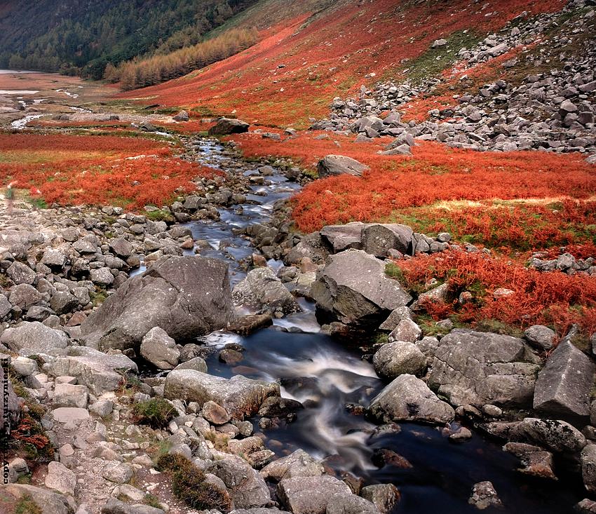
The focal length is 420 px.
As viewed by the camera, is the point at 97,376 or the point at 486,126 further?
the point at 486,126

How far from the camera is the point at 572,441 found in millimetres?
8695

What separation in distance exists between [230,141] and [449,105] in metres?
28.0

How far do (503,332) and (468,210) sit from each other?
10.6m

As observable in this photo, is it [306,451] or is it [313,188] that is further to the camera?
[313,188]

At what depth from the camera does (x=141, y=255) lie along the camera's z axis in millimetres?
20125

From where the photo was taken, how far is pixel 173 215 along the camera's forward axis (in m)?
26.4

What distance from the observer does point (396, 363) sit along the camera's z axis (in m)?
11.8

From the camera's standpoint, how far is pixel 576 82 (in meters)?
44.7

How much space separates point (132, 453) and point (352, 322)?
8973 mm

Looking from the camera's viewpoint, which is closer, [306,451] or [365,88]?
[306,451]

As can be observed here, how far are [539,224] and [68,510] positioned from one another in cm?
1981

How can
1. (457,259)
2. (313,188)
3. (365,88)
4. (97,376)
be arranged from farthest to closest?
(365,88), (313,188), (457,259), (97,376)

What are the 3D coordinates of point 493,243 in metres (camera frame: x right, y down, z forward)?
(8.56, -0.58, 18.55)

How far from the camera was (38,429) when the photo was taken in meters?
6.35

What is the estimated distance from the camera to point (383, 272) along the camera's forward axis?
15.5 meters

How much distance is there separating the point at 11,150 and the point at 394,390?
41848 millimetres

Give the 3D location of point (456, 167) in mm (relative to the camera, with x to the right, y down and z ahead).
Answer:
(11714, -6568, 31312)

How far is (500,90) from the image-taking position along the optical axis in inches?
2021

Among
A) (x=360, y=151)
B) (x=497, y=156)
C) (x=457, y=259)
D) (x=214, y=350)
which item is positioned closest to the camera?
(x=214, y=350)

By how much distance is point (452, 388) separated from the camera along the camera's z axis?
428 inches

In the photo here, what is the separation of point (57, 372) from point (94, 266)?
9.71m

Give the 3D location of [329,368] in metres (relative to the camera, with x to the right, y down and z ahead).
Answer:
(0.94, 3.37, 12.84)
